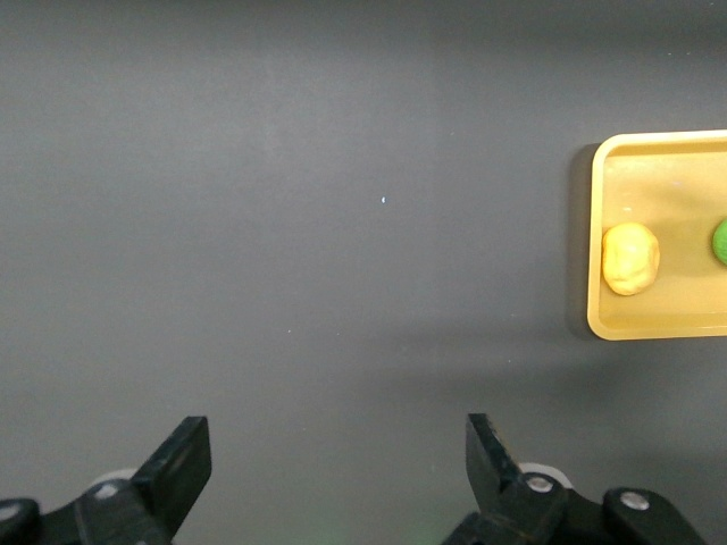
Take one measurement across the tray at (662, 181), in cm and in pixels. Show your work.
Actual size ~ 26.3 cm
Opposite edges: (657, 133), (657, 337)
Size in pixels = 337 - 133 = 204 px
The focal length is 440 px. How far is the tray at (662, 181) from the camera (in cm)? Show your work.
Distance from the camera = focal length * actual size / size in pixels = 440 * 26.3 / 204 = 56.7 cm
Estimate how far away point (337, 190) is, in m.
0.579
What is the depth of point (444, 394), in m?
0.621
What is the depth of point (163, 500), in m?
0.117
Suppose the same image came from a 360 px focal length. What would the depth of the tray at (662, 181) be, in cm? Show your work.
Distance from the camera = focal length * actual size / size in pixels = 360 * 26.3 / 204 = 46.4 cm
